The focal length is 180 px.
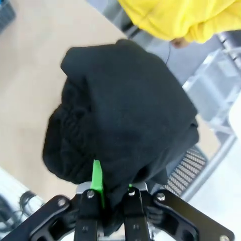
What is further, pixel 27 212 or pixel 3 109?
pixel 27 212

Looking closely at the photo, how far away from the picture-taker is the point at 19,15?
45.2cm

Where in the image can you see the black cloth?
(121,125)

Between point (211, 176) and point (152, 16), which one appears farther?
point (211, 176)

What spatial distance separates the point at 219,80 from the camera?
1.661m

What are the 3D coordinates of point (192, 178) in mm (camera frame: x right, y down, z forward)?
(237, 188, 549)

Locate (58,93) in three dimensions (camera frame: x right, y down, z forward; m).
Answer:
(-0.187, -0.082, 0.522)

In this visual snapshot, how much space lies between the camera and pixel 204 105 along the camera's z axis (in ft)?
5.431

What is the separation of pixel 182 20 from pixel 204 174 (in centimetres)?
168.0

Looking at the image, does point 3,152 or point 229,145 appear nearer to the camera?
point 3,152

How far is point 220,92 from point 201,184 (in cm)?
99.6

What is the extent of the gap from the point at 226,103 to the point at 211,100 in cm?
20.2

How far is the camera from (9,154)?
0.510 meters

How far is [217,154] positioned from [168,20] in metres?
1.683

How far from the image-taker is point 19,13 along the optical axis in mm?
450

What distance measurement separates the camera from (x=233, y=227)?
110.7 cm

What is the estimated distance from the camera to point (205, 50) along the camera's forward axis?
5.258 ft

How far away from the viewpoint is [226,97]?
1.707m
